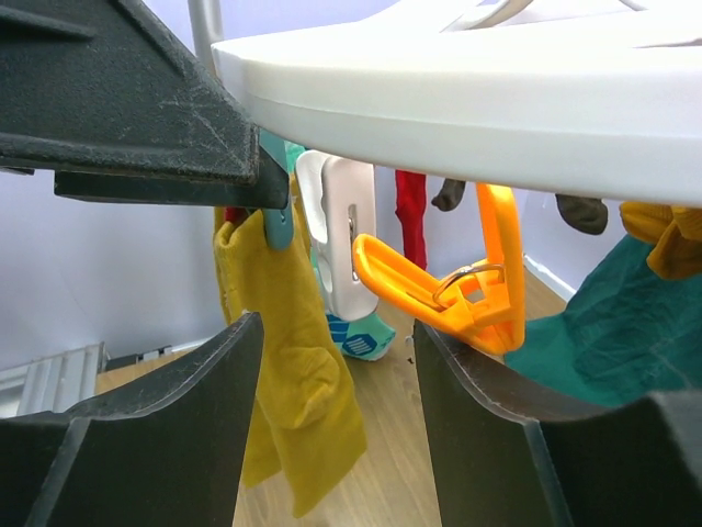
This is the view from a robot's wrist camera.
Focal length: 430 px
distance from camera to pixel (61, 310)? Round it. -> roughly 23 inches
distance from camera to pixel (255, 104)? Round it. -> roughly 4 inches
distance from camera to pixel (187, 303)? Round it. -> roughly 25 inches
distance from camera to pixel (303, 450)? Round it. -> roughly 10 inches
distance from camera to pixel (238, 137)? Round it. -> roughly 3 inches
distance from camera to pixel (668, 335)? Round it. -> roughly 17 inches
